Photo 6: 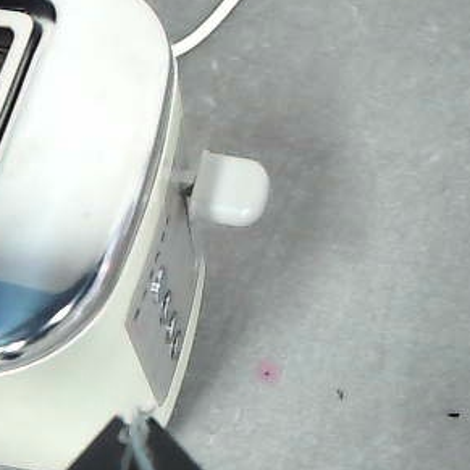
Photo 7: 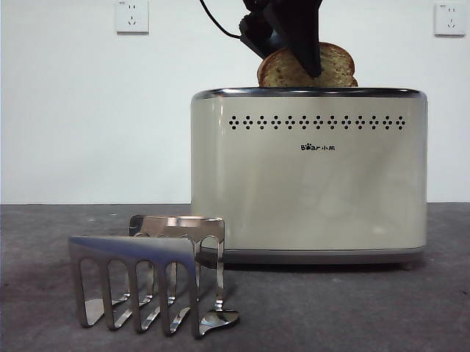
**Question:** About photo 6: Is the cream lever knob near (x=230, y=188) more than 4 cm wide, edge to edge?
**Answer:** No.

